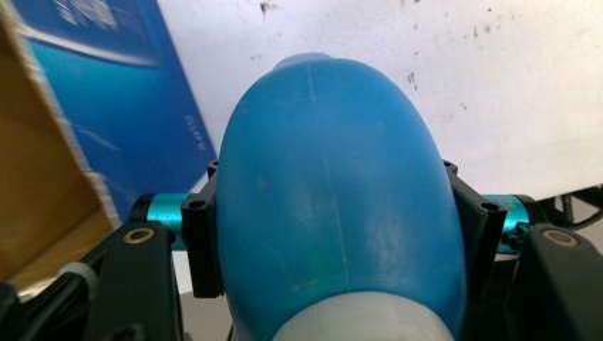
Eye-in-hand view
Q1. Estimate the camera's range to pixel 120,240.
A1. 70 mm.

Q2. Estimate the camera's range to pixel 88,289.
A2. 68 mm.

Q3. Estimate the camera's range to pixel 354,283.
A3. 64 mm.

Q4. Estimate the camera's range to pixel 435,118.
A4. 294 mm.

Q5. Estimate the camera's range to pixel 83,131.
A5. 138 mm.

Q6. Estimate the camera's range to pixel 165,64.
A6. 241 mm.

